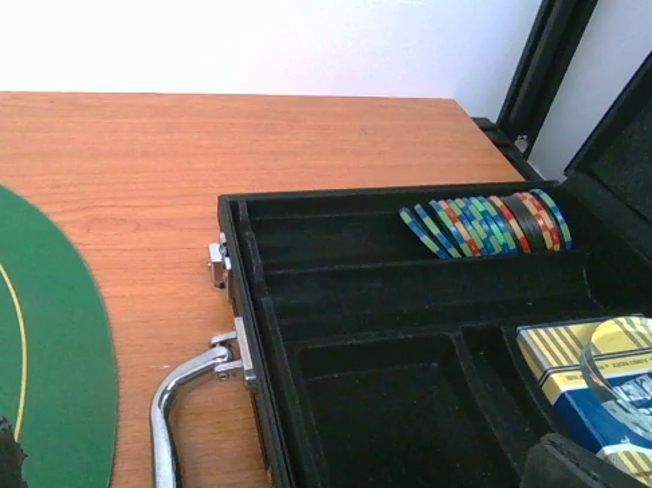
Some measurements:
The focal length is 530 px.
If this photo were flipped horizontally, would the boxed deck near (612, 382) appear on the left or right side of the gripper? Left.
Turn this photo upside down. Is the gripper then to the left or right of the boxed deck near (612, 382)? Right.
